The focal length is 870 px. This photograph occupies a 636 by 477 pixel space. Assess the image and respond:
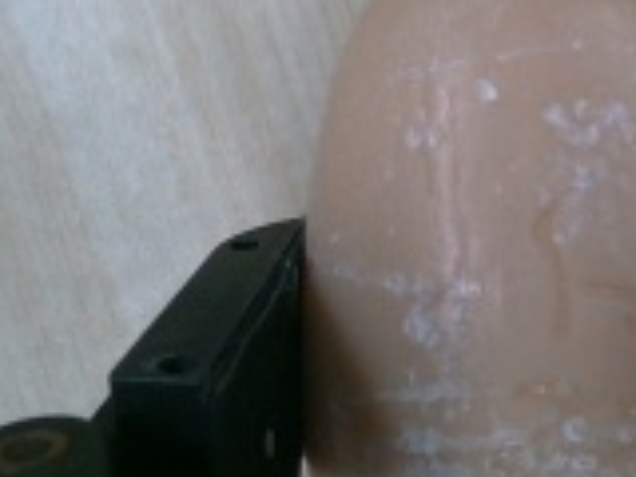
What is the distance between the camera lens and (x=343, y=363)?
0.08m

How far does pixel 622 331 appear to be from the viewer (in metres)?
0.07

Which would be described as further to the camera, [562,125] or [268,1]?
[268,1]

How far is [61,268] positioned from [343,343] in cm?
6.1

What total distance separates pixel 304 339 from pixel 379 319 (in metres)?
0.01

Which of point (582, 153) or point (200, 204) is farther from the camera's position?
point (200, 204)

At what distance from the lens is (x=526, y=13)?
74 millimetres

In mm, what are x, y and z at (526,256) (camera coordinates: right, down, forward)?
(18, 2, 71)

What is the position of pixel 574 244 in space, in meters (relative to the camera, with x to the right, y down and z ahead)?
(0.022, 0.001, 0.070)

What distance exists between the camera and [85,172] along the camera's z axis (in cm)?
12.7

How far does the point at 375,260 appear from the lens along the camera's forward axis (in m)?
0.08

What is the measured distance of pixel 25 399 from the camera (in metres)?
0.13

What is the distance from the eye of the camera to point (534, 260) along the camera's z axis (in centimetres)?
7.1

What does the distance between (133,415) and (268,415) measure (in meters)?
0.01

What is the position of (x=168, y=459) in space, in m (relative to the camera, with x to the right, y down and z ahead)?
(-0.011, 0.017, 0.070)

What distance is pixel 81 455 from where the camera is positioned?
0.07 meters

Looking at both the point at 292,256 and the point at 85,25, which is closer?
the point at 292,256

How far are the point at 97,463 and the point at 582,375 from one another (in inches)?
1.50

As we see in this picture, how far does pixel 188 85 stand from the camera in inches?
4.86

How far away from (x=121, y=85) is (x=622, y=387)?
0.08m
